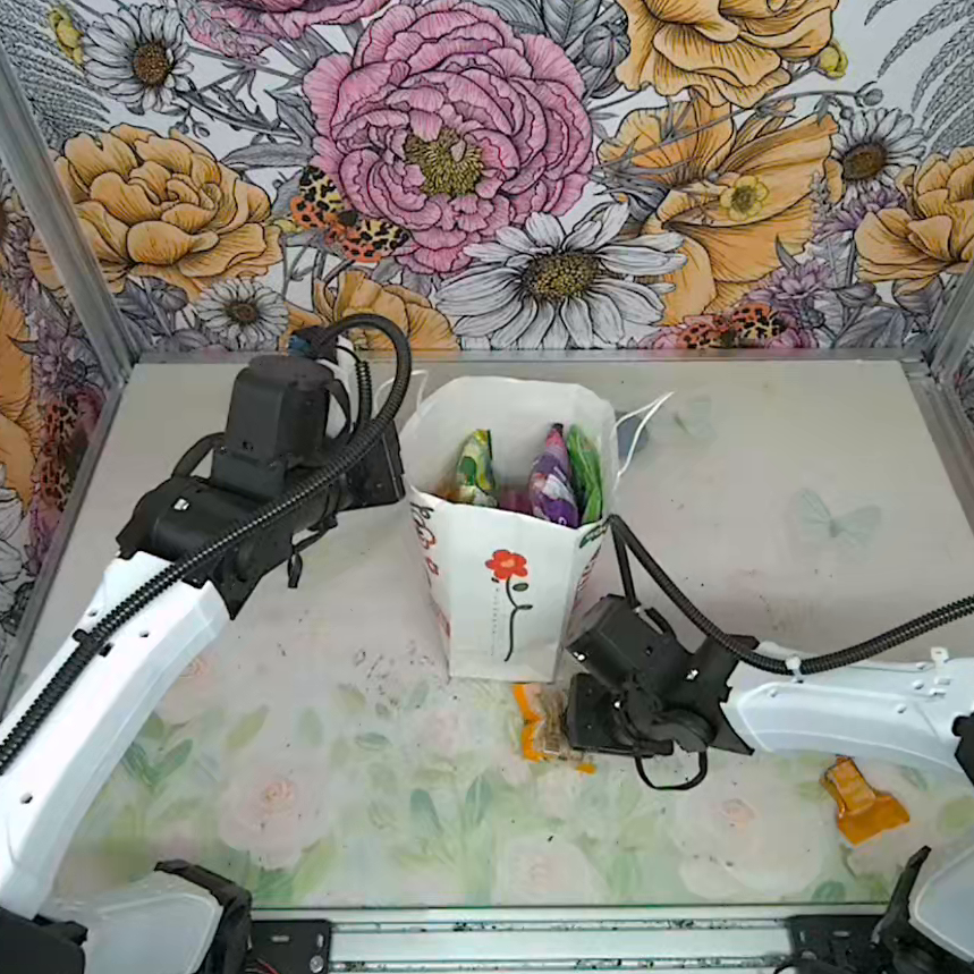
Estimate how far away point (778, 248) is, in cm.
114.1
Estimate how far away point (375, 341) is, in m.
1.254
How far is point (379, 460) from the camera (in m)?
0.661
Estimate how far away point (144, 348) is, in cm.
125.0
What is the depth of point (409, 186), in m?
1.058
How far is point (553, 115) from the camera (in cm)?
99.3
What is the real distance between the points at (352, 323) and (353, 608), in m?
0.450
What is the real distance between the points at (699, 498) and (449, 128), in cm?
54.3
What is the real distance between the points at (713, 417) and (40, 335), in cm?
86.7
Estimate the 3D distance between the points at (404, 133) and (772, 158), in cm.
44.0
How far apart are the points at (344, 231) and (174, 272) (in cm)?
24.1
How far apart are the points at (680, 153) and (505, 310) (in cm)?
31.8
